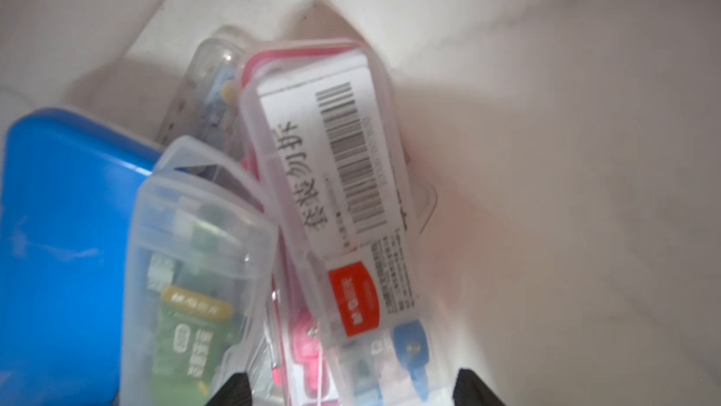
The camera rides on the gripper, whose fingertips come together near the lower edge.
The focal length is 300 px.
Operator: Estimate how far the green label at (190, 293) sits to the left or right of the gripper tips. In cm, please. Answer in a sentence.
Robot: Lining my fingers up with the green label at (190, 293) takes a sideways move of 5.8 cm left.
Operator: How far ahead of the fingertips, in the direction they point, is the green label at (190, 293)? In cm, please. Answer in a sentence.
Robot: For the fingertips to be even with the green label at (190, 293), the arm must advance 2.5 cm.
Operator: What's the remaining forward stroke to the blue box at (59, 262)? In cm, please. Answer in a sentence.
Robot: The fingertips would draw even with the blue box at (59, 262) after a forward move of 3.2 cm.
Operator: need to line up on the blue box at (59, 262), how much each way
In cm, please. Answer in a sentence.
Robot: The end effector points straight at the blue box at (59, 262) after shifting 11.0 cm left and 2.5 cm up.
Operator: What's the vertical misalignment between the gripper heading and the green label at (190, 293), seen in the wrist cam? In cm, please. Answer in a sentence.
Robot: In the gripper's frame, the green label at (190, 293) sits relative to its pointing line, up or down, at 1.7 cm up.
